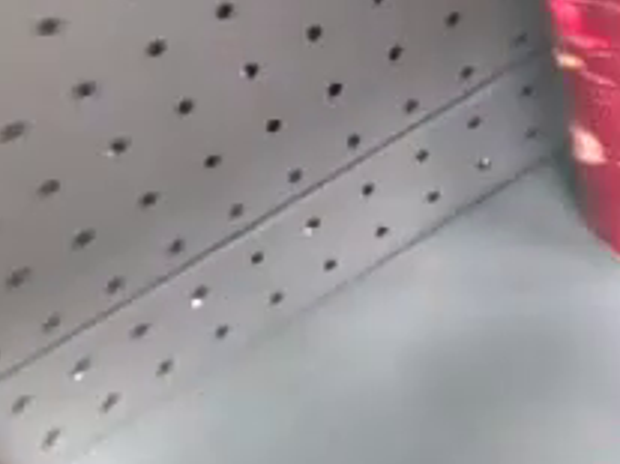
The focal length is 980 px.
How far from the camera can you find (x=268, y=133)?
327mm

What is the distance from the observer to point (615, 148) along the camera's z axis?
334mm

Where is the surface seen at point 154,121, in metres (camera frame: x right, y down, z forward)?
(-0.049, -0.035, 0.302)

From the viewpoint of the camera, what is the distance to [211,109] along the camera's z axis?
0.309 metres

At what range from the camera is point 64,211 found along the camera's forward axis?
30.5 centimetres

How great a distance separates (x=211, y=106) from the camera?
0.308 metres

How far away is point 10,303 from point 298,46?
0.125 metres

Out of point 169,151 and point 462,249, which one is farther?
point 462,249

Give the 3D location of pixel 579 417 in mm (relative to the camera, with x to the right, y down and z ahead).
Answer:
(89, 61, 339)

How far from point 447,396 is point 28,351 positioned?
146 mm

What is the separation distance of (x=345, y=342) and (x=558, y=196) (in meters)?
0.105

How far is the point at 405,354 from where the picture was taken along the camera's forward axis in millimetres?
368

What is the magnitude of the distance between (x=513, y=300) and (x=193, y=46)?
16.0 cm

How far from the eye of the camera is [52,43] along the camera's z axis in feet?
0.879

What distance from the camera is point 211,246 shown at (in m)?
0.343

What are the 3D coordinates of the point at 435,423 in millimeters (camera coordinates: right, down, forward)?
(43, 66, 347)

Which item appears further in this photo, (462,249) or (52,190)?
(462,249)

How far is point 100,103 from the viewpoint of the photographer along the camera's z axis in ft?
0.945

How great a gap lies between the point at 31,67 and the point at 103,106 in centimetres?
2.7

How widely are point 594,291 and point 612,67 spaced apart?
9.6cm
